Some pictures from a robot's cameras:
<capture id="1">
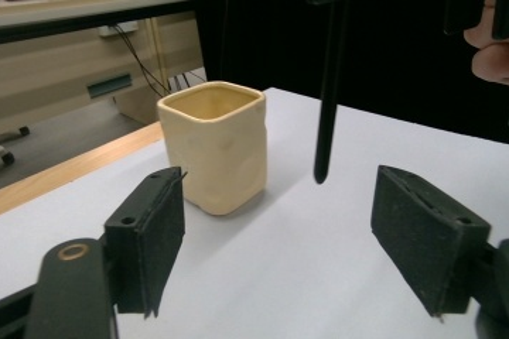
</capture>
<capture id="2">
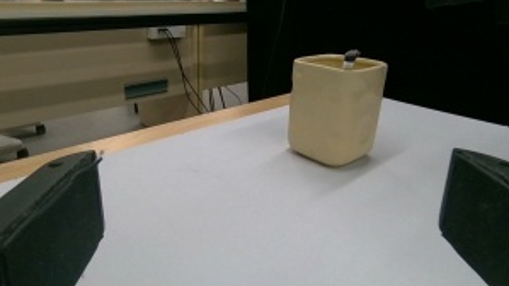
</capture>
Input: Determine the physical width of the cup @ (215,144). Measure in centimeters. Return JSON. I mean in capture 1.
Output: {"answer_cm": 9.6}
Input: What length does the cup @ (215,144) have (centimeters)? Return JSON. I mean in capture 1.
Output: {"answer_cm": 13.4}
